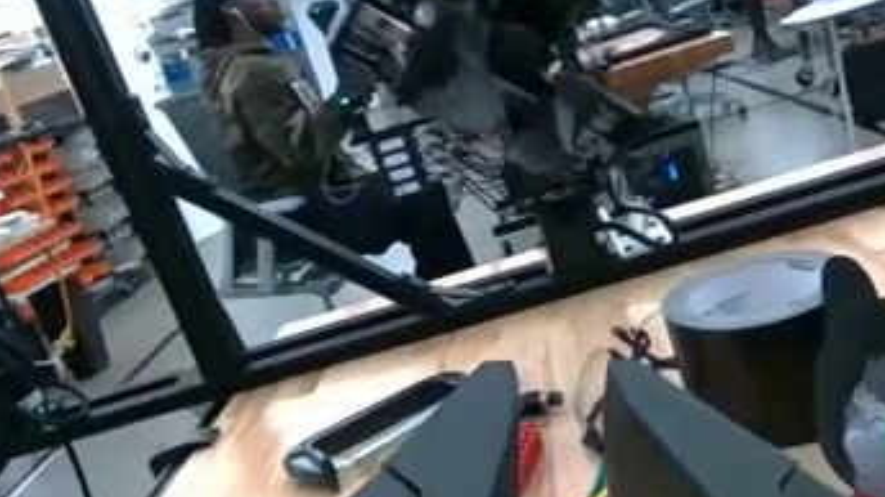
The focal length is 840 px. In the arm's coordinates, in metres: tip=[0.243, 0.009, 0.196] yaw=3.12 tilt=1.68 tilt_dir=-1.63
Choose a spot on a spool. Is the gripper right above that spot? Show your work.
Spool: at (731, 361)
Spot straight below the gripper: below the image
Gap right in the image ≈ 0.078 m
Gap up in the image ≈ 0.307 m
Image right, in the arm's axes = (cos(yaw), sin(yaw)) = (cos(3.12), sin(3.12)) = (-1.000, 0.022)
Image up, in the arm's axes = (-sin(yaw), cos(yaw)) = (-0.022, -1.000)
Move = gap right × image right + gap up × image up = 0.078 × (-1.000, 0.022) + 0.307 × (-0.022, -1.000) = (-0.085, -0.305) m
Target = tip + move = (0.243, 0.009) + (-0.085, -0.305) = (0.158, -0.296) m
Length of the move = √((-0.085)² + (-0.305)²) = 0.317 m
Lined up (within 0.02 m)? 0.317 ≥ 0.02, so no
